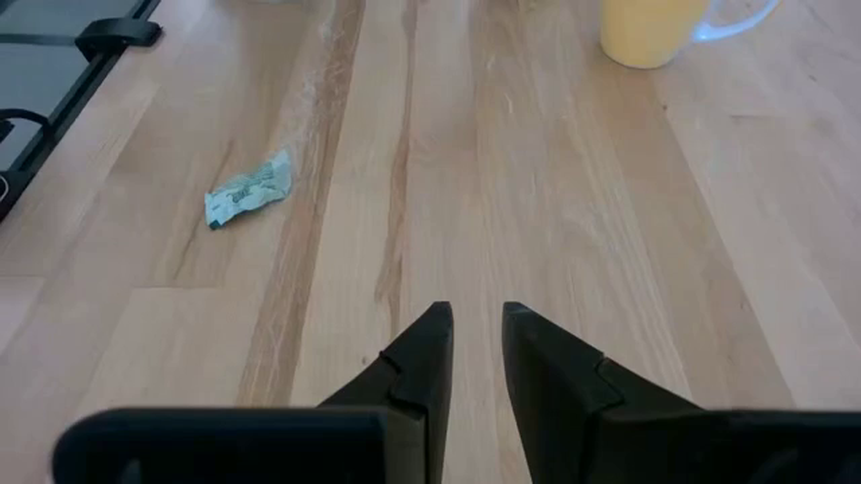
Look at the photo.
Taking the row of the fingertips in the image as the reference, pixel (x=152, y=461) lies below it.
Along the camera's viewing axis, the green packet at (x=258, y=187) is 254 mm out.
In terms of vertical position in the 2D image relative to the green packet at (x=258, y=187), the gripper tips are further down.
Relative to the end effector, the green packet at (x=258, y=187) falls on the left.
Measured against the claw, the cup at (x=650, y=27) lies right.
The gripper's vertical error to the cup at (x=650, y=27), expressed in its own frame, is 94 mm up.
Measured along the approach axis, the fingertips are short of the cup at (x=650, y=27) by 255 mm.
